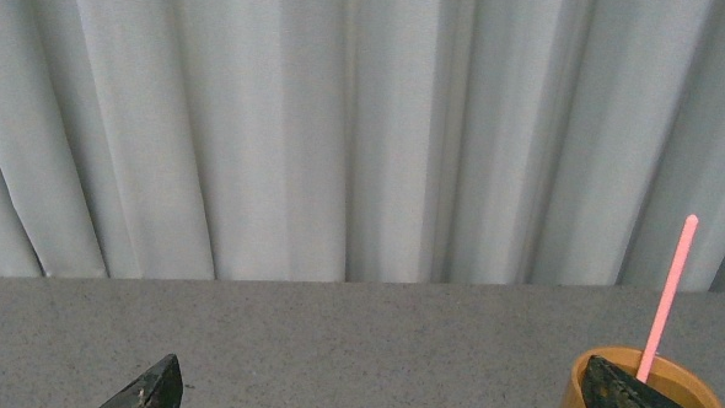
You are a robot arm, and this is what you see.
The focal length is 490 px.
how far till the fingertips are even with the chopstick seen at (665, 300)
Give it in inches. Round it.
7in
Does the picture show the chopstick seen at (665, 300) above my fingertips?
yes
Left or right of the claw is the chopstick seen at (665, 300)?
right
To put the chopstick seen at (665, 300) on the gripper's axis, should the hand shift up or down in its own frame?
down
